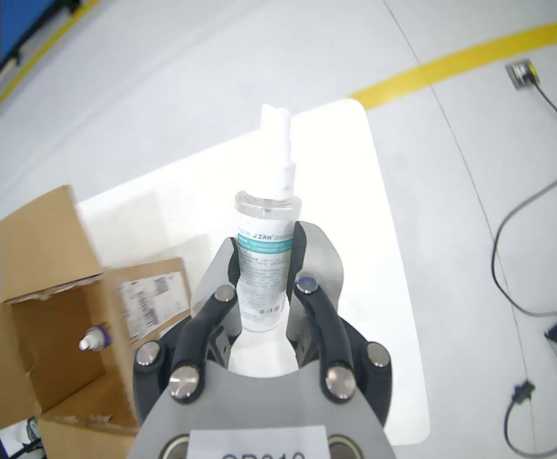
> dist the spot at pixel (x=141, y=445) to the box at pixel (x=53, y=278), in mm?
364
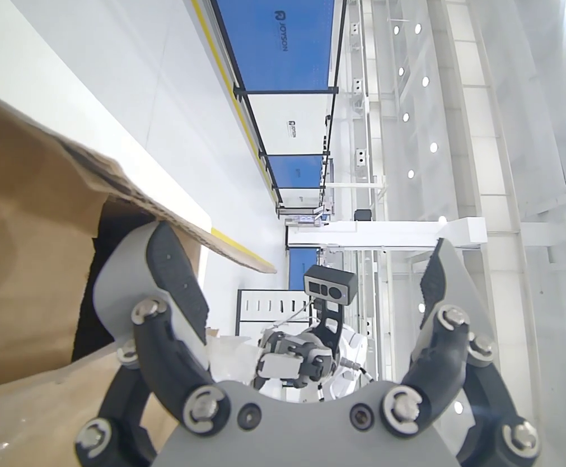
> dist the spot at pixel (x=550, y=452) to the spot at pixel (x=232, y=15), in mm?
7157
